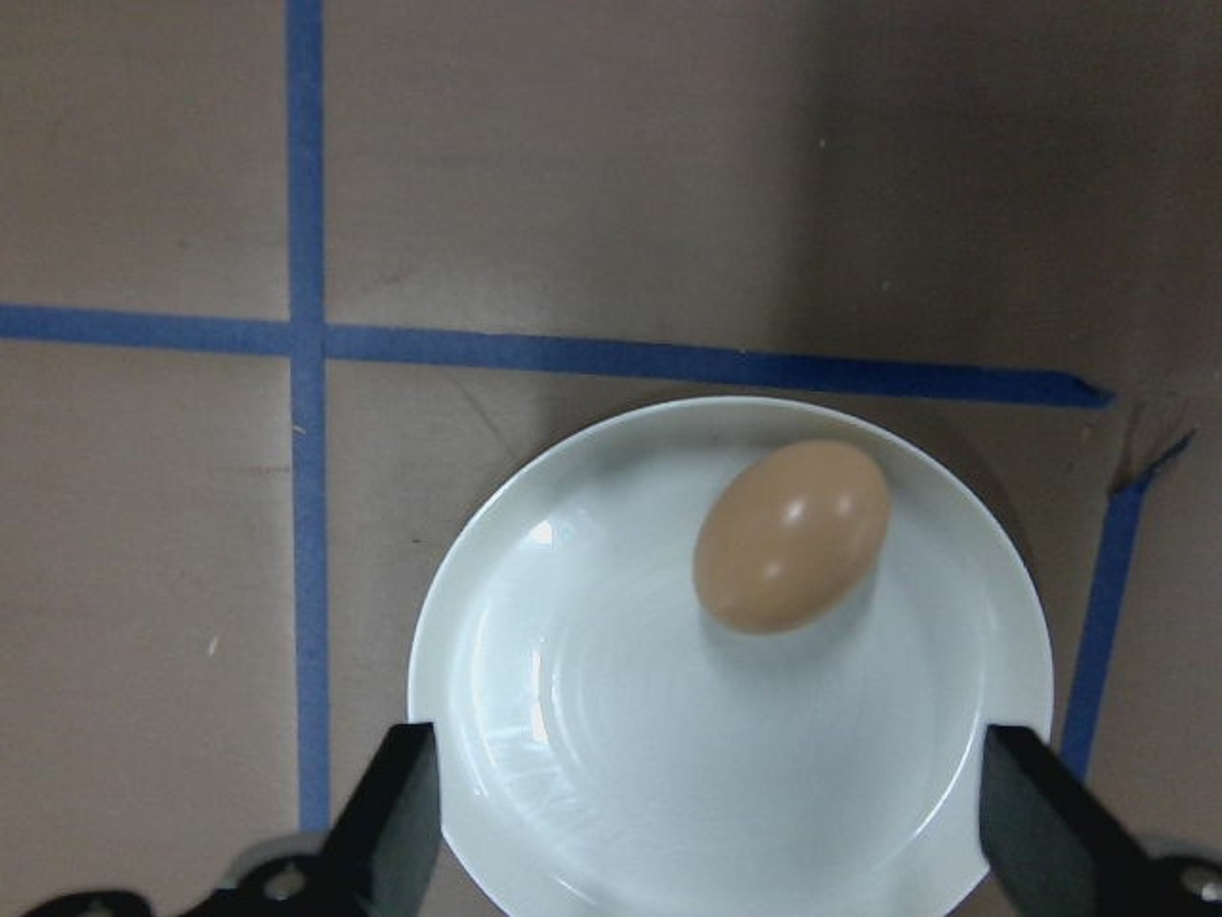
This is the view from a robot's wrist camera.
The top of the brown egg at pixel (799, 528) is 3.1 centimeters above the table.
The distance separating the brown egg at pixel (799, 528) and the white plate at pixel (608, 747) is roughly 9.4 centimeters.
